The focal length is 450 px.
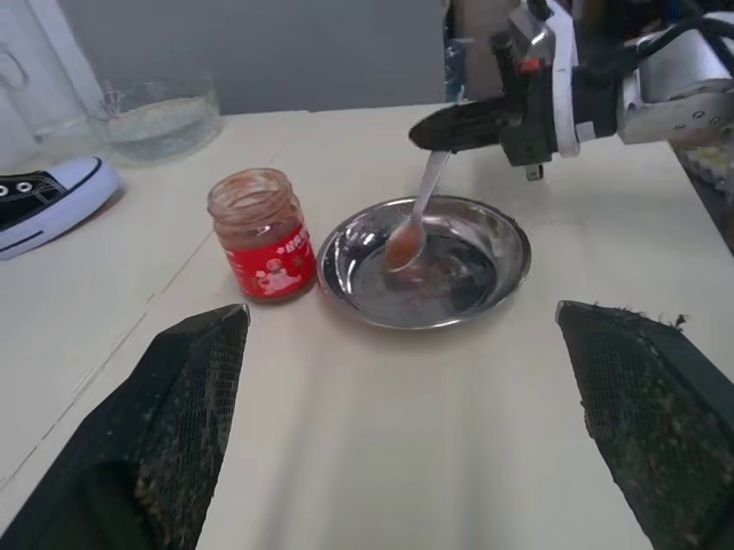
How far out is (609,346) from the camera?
79 mm

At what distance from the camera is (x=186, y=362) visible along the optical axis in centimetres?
6.9

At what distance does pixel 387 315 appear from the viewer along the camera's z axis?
0.943ft

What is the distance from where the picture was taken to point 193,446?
70 millimetres

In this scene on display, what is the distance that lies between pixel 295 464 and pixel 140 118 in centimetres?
57.1

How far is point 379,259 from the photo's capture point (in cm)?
32.8

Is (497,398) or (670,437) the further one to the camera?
(497,398)

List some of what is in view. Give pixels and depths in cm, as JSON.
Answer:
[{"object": "spoon", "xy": [407, 240], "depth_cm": 33.1}]

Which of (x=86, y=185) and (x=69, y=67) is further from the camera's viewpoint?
(x=69, y=67)

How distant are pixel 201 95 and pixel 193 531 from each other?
672 millimetres

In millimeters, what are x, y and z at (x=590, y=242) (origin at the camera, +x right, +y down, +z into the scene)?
(160, -28, 321)

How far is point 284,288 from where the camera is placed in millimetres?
304

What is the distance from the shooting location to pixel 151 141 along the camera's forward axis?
0.544 metres

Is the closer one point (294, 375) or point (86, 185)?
point (294, 375)

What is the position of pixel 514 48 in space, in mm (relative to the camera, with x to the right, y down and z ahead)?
(95, -149, 287)

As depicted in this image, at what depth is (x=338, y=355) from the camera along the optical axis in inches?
10.93

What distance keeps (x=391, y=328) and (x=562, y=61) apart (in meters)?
0.191

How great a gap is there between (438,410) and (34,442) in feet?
0.764
